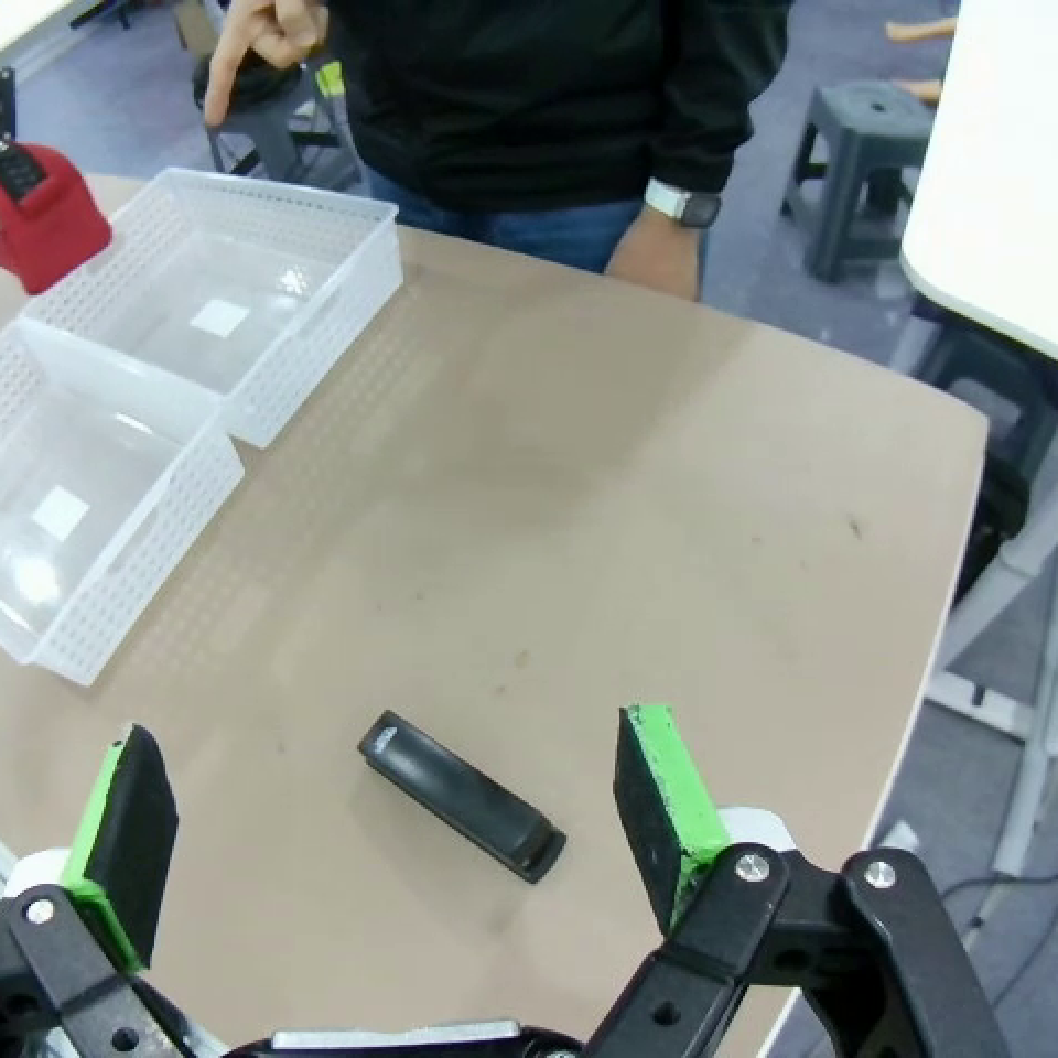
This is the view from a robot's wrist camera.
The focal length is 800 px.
Any idea how wide the stapler is?
[A] 3 cm
[B] 7 cm
[C] 5 cm
[A] 3 cm

